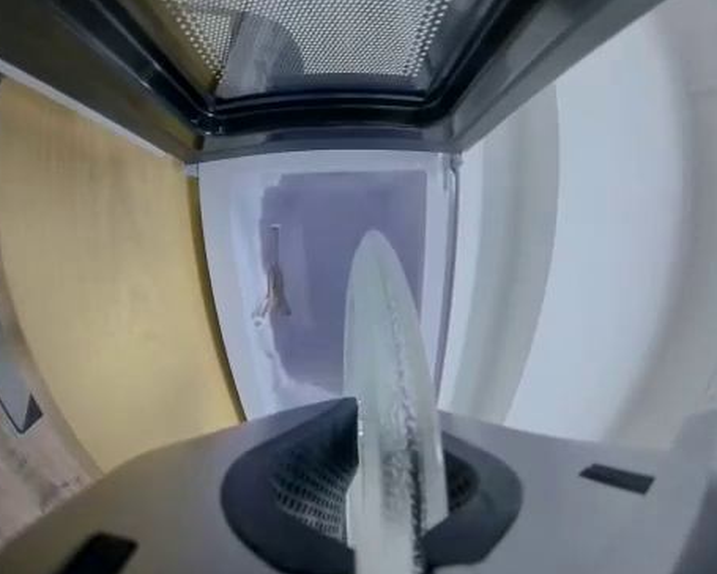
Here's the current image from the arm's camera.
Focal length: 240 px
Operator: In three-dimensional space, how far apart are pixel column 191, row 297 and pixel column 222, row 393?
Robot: 12.0 centimetres
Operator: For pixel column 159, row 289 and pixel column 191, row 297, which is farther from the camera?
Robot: pixel column 191, row 297
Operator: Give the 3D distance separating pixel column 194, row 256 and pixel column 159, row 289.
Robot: 5.7 centimetres
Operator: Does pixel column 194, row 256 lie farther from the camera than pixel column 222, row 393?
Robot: no
